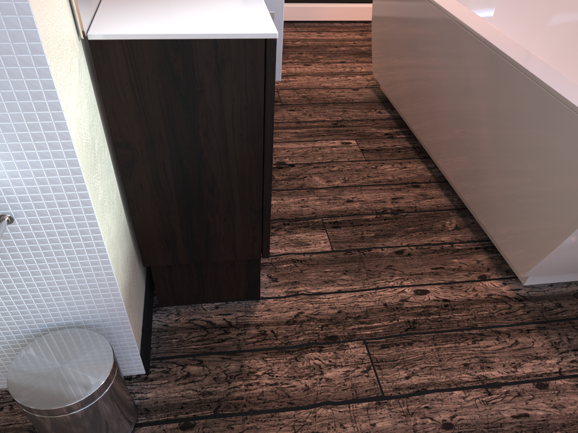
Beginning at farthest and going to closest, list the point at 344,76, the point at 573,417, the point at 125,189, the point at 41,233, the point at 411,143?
1. the point at 344,76
2. the point at 411,143
3. the point at 573,417
4. the point at 125,189
5. the point at 41,233

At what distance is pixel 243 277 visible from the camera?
1.55 m

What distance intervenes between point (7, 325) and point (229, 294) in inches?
25.2

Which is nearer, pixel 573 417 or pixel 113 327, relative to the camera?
pixel 113 327

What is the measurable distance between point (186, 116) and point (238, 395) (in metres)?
0.76

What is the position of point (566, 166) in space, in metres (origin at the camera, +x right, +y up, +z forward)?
(0.74, 0.19, 1.34)

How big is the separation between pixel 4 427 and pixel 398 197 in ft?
5.24

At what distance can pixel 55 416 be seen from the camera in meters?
1.03

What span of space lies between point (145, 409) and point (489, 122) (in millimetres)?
1405

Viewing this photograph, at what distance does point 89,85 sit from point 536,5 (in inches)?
92.4

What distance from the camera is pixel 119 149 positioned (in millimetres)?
1139

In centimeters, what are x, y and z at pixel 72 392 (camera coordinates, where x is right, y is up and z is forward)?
(-45, -32, 103)

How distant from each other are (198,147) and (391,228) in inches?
39.9

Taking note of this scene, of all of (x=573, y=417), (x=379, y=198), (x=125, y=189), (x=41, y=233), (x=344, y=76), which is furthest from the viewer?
(x=344, y=76)

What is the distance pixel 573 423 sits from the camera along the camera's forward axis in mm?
1356

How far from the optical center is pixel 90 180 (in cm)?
94

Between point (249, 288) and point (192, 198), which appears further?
point (249, 288)

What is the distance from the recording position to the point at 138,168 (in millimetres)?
1183

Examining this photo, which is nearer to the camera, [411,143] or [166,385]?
[166,385]

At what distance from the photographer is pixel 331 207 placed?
80.4 inches

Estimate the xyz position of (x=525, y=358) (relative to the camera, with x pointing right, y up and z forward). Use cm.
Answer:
(71, -37, 151)

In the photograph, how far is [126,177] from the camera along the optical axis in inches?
47.1

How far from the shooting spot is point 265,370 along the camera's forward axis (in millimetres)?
1438
